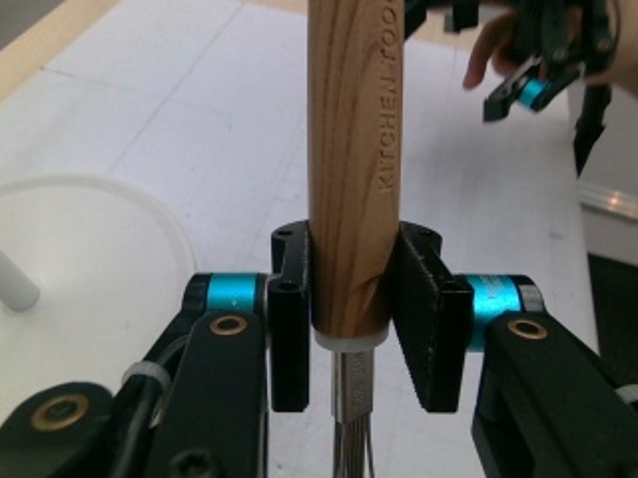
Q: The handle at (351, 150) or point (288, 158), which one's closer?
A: the handle at (351, 150)
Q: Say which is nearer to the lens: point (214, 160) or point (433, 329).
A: point (433, 329)
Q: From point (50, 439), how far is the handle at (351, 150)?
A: 70mm
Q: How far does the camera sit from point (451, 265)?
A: 316mm
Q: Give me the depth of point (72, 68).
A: 409mm
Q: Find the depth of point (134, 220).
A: 301mm
